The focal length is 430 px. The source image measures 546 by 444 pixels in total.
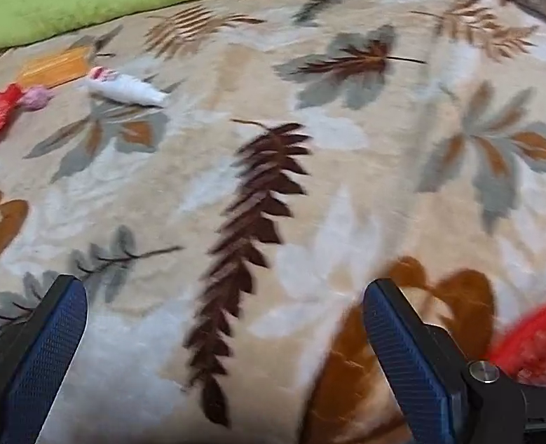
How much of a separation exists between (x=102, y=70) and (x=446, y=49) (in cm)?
35.5

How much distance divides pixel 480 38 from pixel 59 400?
486mm

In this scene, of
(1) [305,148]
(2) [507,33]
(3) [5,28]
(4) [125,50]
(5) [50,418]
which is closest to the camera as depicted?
(5) [50,418]

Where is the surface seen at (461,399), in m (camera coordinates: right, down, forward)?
(0.038, 0.036, 0.076)

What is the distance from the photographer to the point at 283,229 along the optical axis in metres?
0.28

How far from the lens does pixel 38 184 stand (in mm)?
343

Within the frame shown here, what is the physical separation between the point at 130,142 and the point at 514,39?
42.3 cm

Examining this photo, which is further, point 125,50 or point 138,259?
point 125,50

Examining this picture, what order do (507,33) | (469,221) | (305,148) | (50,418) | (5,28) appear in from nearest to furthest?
(50,418), (469,221), (305,148), (507,33), (5,28)

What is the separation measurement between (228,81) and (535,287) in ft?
1.06

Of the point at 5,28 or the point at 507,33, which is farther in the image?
the point at 5,28

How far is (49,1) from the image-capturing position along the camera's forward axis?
1.723ft

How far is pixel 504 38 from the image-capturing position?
395 millimetres

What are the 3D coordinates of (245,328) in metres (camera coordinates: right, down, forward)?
(-0.015, 0.062, 0.245)

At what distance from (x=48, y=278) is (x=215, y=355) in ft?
0.44

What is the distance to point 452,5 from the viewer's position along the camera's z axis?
0.45m

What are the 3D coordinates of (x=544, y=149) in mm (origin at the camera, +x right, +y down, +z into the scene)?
(219, -49, 292)

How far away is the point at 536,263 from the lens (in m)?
0.24

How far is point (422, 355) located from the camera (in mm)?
90

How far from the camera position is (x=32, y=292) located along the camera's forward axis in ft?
0.87

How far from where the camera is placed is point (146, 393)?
0.755 ft

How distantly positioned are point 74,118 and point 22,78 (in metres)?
0.12
